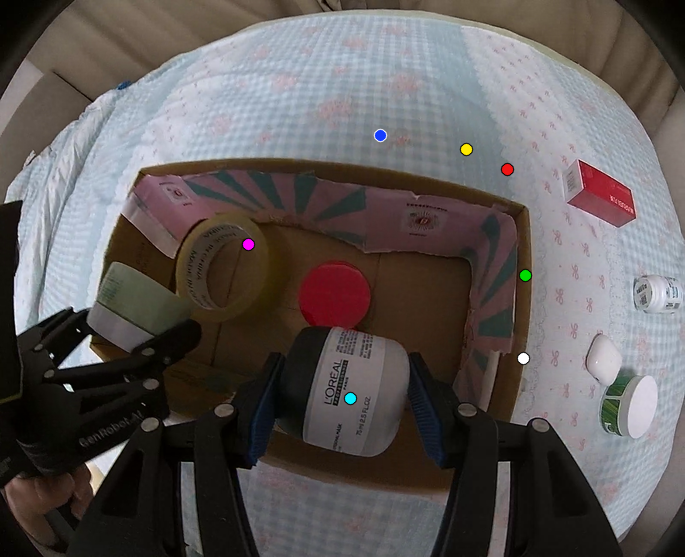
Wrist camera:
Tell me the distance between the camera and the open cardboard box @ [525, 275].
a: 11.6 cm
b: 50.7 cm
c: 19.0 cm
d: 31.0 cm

a: 11.6 cm

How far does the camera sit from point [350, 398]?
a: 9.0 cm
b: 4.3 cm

a: 9.0 cm

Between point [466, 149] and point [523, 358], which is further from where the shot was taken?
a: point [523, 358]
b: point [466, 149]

b: point [466, 149]

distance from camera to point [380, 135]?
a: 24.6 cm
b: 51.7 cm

a: 24.6 cm

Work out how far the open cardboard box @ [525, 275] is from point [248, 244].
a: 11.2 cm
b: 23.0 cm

b: 23.0 cm

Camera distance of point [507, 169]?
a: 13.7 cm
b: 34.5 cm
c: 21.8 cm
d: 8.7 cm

c: 21.8 cm

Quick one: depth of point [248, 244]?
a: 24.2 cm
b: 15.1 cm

a: 24.2 cm

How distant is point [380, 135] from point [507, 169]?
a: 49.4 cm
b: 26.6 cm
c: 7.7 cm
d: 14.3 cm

d: 14.3 cm

